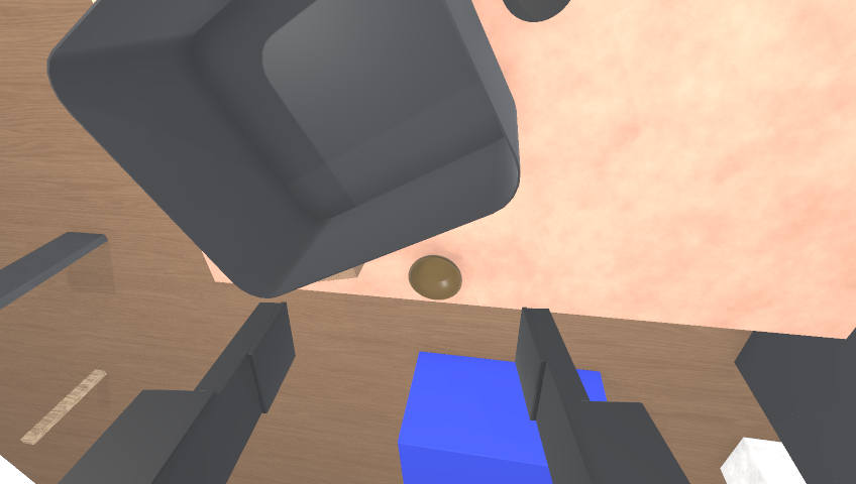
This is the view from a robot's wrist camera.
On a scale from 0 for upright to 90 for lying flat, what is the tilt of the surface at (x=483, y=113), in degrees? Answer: 90
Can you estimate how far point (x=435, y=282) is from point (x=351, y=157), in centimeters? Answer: 26
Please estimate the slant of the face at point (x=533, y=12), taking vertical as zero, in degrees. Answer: 32
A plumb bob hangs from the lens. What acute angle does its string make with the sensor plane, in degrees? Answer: 55
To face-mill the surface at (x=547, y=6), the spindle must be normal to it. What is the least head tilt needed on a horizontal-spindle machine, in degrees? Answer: 32
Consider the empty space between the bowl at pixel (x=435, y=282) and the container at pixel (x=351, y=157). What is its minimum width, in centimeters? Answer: 12
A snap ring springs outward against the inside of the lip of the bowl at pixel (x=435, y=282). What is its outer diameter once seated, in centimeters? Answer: 9
